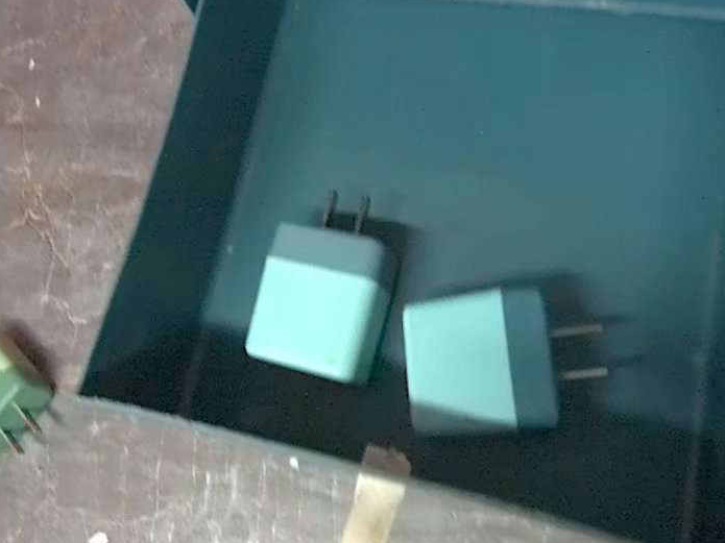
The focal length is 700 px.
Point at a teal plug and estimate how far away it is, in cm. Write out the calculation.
Pixel: (327, 276)
Endpoints: (264, 267), (389, 298)
Size in the image = sqrt((389 - 264)^2 + (298 - 267)^2) = 129 px
Actual size ≈ 4.4 cm
Distance = focal length * actual size / size in the image = 700 * 4.4 / 129 = 23.9 cm
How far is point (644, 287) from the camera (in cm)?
23.2
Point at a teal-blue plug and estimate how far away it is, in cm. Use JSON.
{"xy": [486, 380], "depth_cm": 21.1}
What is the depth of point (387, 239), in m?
0.260
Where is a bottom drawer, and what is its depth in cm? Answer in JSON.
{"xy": [562, 150], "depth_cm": 25.1}
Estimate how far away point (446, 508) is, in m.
0.300
